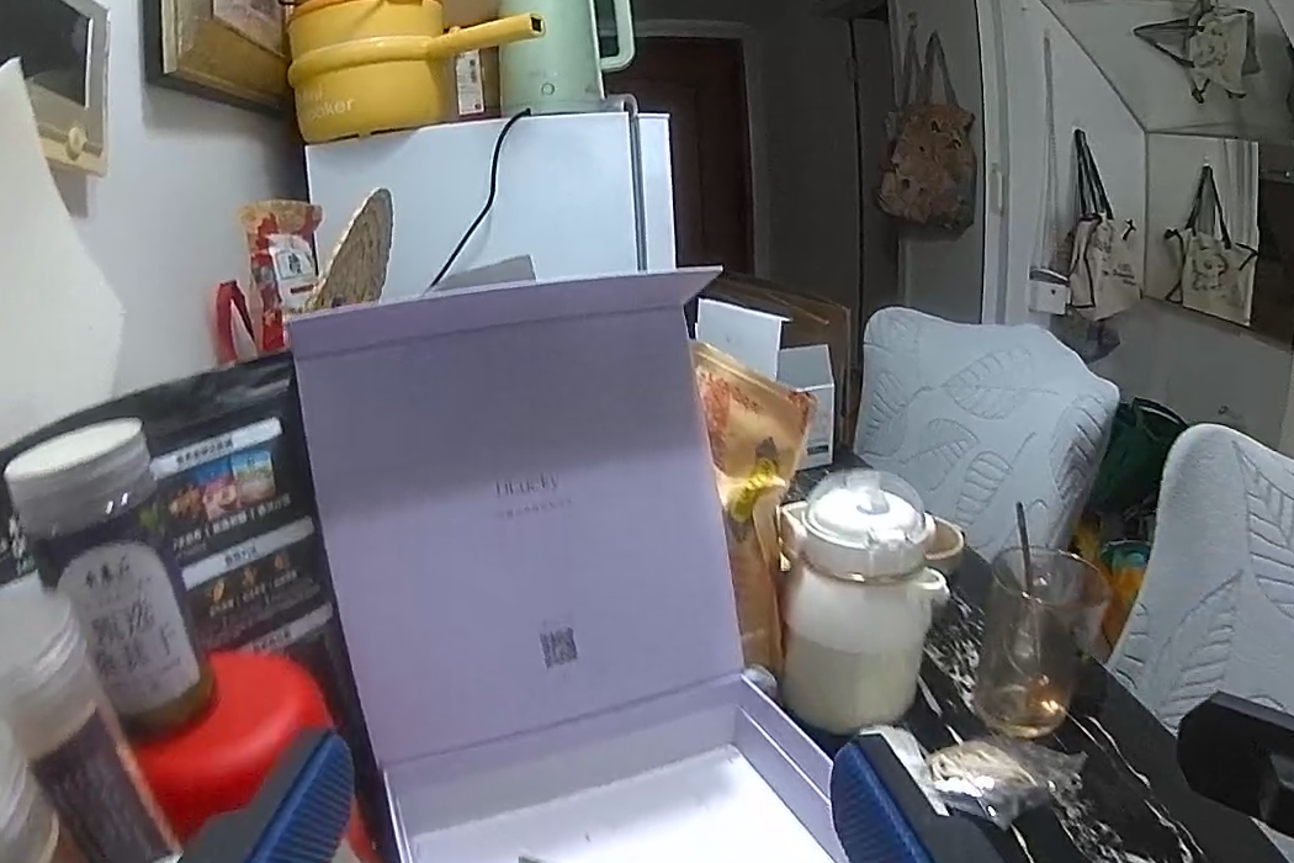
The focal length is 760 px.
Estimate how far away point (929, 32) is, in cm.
180.7
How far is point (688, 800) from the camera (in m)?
0.426
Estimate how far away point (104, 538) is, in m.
0.228
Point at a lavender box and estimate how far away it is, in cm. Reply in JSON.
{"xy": [515, 488], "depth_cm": 40.4}
